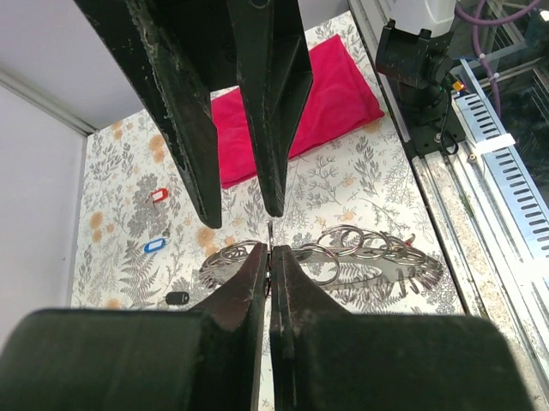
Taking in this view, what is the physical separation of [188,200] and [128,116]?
33.8 cm

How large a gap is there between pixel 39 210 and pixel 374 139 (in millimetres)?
707

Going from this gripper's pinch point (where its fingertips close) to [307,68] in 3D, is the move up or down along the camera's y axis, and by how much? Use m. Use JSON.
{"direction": "up", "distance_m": 0.086}

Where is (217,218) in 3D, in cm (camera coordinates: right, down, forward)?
(-2.6, 0.4, 14.5)

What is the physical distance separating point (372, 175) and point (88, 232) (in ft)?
2.021

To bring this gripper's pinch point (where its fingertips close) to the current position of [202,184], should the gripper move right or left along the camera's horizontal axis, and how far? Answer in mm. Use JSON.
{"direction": "left", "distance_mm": 26}

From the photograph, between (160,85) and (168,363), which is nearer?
(168,363)

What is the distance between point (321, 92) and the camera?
0.597m

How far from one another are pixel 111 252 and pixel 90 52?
1.423 ft

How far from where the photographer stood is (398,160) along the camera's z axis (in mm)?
514

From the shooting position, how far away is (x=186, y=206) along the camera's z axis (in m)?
0.649

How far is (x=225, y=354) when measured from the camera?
47 millimetres

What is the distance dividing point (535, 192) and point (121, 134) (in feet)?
2.713

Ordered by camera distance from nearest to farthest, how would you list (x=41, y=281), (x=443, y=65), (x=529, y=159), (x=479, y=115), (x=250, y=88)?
(x=250, y=88) → (x=443, y=65) → (x=529, y=159) → (x=479, y=115) → (x=41, y=281)

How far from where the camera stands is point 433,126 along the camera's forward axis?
1.626ft

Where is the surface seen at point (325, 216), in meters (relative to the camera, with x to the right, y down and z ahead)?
(0.077, 0.010, 0.530)

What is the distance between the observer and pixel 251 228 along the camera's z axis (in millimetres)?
574

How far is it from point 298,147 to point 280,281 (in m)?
0.498

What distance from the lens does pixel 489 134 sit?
0.473 m

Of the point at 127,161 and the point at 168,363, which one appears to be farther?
the point at 127,161

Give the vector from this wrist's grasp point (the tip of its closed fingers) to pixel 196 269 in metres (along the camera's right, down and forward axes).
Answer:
(-0.139, 0.087, 0.441)

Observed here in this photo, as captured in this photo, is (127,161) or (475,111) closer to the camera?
(475,111)

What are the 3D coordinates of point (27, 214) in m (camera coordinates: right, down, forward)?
(-0.522, 0.009, 0.692)

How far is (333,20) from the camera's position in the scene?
66.8cm

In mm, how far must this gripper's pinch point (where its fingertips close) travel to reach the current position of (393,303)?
357

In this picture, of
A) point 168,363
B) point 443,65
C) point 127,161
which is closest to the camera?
point 168,363

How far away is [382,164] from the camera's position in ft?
1.714
